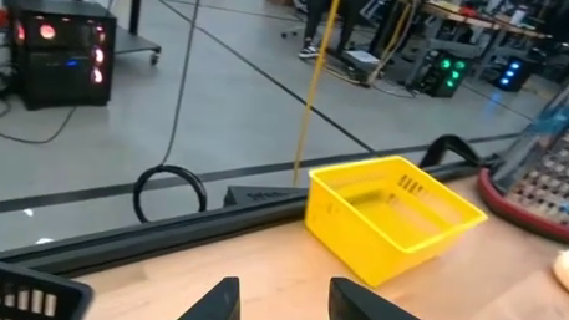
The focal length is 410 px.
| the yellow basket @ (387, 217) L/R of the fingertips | right |
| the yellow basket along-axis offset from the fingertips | 12.4 inches |
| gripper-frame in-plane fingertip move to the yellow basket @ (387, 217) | right 5.6 inches, down 3.5 inches |
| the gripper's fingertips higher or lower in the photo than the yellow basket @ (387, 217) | lower |
